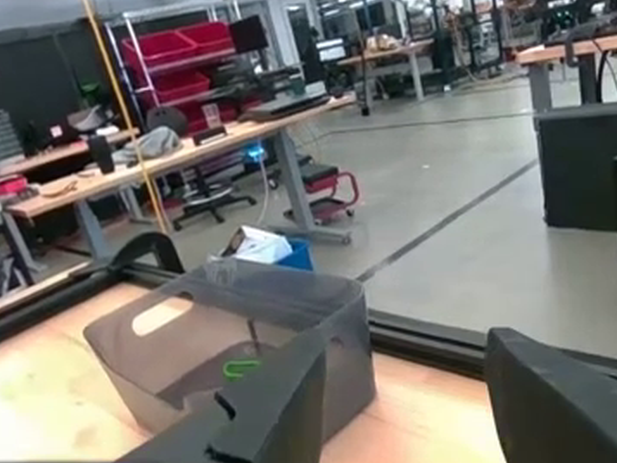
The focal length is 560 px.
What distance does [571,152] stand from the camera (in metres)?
2.358

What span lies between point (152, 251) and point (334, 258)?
219.4 cm

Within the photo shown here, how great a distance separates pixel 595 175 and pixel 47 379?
231.6 centimetres

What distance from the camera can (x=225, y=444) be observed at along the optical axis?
0.061 metres

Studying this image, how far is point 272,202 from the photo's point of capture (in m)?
4.105

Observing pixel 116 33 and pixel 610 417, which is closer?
pixel 610 417

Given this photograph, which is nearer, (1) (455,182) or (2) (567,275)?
(2) (567,275)

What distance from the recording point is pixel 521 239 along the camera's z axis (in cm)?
256.0

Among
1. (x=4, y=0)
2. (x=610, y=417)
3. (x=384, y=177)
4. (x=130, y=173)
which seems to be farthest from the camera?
(x=4, y=0)

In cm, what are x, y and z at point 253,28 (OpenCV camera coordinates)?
(-45.8, -172.4, 488.5)

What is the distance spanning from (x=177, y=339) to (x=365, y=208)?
10.453ft

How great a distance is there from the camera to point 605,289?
194.9 cm

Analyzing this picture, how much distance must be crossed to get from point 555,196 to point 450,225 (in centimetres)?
59.3

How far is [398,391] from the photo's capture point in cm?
38.3

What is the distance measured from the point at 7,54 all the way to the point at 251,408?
5.263m

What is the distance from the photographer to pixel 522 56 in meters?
2.343

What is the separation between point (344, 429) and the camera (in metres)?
0.360

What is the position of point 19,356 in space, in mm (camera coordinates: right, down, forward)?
(-316, 138, 632)

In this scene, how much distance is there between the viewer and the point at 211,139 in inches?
109.23

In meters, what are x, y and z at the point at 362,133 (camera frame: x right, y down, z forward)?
(0.548, -0.971, 5.625)

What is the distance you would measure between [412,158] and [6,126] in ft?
10.321

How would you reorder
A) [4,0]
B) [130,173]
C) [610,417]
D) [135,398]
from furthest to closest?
1. [4,0]
2. [130,173]
3. [135,398]
4. [610,417]
